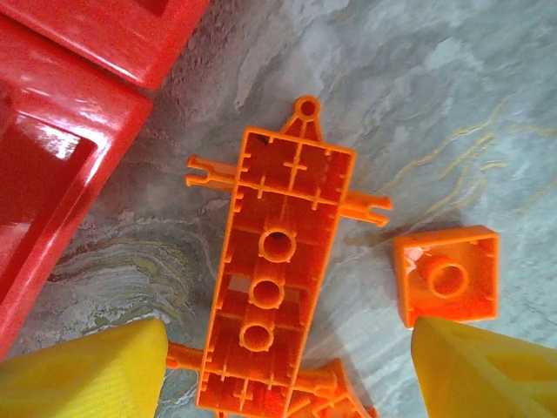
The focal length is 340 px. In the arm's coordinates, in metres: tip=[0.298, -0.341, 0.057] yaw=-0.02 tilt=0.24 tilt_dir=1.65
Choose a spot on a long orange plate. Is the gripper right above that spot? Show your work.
Long orange plate: pixel (278, 279)
Spot straight below the gripper: (288, 306)
Offset right in the image ≈ -0.002 m
Offset up in the image ≈ 0.011 m
Image right, in the arm's axes = (cos(yaw), sin(yaw)) = (cos(-0.02), sin(-0.02)) = (1.000, -0.020)
Image up, in the arm's axes = (-sin(yaw), cos(yaw)) = (0.020, 1.000)
Move = offset right × image right + offset up × image up = -0.002 × (1.000, -0.020) + 0.011 × (0.020, 1.000) = (-0.002, 0.011) m
Target = tip + move = (0.298, -0.341) + (-0.002, 0.011) = (0.296, -0.330) m
Distance to move = √((-0.002)² + 0.011²) = 0.011 m
Lined up (within 0.02 m)? 0.011 < 0.02, so yes
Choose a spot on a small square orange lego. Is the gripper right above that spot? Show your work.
Small square orange lego: pixel (448, 279)
Spot straight below the gripper: (288, 306)
Offset right in the image ≈ 0.055 m
Offset up in the image ≈ 0.005 m
Image right, in the arm's axes = (cos(yaw), sin(yaw)) = (cos(-0.02), sin(-0.02)) = (1.000, -0.020)
Image up, in the arm's axes = (-sin(yaw), cos(yaw)) = (0.020, 1.000)
Move = offset right × image right + offset up × image up = 0.055 × (1.000, -0.020) + 0.005 × (0.020, 1.000) = (0.055, 0.004) m
Target = tip + move = (0.298, -0.341) + (0.055, 0.004) = (0.353, -0.337) m
Distance to move = √(0.055² + 0.004²) = 0.055 m
Lined up (within 0.02 m)? 0.055 ≥ 0.02, so no
